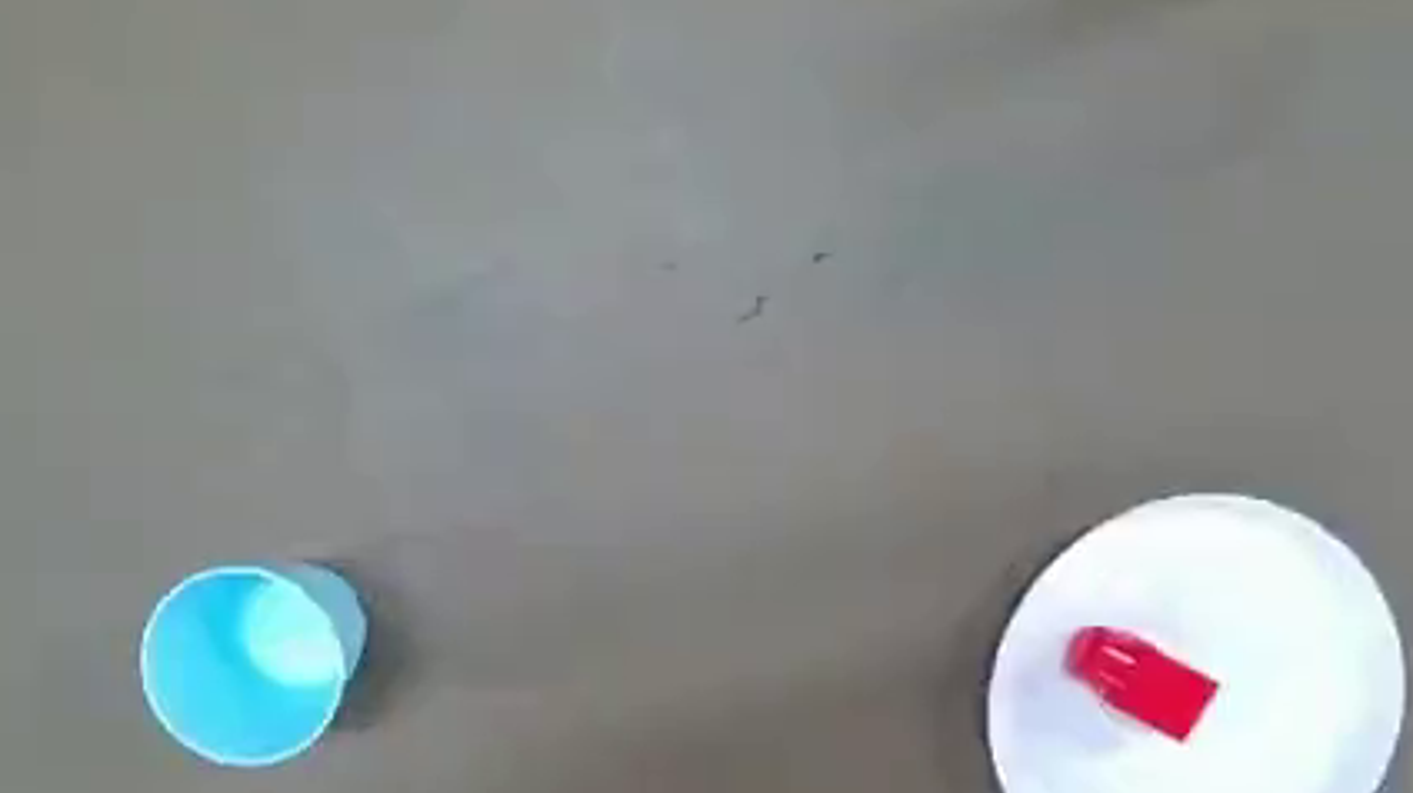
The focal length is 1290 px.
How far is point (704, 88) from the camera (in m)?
0.53
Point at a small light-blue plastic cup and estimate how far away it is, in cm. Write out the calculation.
Pixel: (251, 654)
Endpoints: (253, 568), (253, 764)
Size in pixels = 764 − 568 = 196 px
Physical size ≈ 8.5 cm
Depth = focal length × physical size / size in pixels = 1290 × 8.5 / 196 = 55.9 cm
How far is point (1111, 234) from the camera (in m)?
0.55
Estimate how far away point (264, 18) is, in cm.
52.2
